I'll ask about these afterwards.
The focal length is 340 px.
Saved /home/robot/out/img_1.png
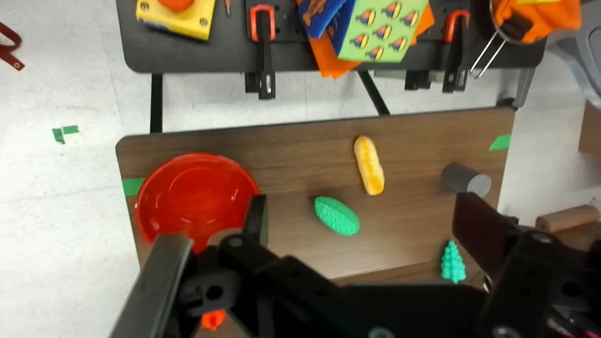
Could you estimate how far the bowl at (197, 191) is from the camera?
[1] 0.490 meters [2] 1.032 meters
[1] 0.490 meters
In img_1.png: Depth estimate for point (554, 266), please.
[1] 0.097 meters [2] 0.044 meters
[1] 0.097 meters
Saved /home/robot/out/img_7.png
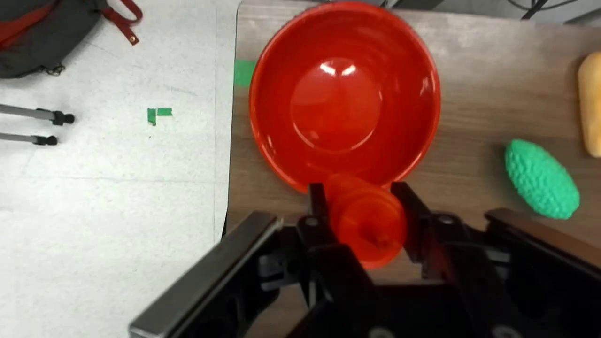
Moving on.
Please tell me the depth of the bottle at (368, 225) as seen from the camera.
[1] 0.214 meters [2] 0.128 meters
[2] 0.128 meters
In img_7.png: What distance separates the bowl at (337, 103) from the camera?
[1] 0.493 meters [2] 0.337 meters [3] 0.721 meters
[2] 0.337 meters
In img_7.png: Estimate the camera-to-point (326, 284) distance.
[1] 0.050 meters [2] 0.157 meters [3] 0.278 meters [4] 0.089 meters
[4] 0.089 meters
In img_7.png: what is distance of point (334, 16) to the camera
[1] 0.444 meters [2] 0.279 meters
[2] 0.279 meters
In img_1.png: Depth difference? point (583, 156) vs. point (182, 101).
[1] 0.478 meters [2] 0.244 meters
[1] 0.478 meters
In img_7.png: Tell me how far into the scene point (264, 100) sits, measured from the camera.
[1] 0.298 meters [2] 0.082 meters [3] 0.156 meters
[1] 0.298 meters
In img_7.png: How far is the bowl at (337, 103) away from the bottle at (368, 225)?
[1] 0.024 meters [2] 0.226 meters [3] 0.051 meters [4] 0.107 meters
[2] 0.226 meters
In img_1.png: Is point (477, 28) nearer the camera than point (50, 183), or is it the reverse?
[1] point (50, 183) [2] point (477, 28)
[2] point (477, 28)
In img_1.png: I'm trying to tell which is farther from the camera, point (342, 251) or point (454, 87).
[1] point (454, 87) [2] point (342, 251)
[2] point (342, 251)
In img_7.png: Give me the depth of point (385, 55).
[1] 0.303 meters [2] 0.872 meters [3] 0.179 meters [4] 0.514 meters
[1] 0.303 meters
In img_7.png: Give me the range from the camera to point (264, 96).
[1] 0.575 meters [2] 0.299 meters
[2] 0.299 meters
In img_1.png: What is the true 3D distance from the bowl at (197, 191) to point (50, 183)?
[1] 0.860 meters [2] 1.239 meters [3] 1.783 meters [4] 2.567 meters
[1] 0.860 meters
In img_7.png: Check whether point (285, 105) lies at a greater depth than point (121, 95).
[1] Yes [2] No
[2] No
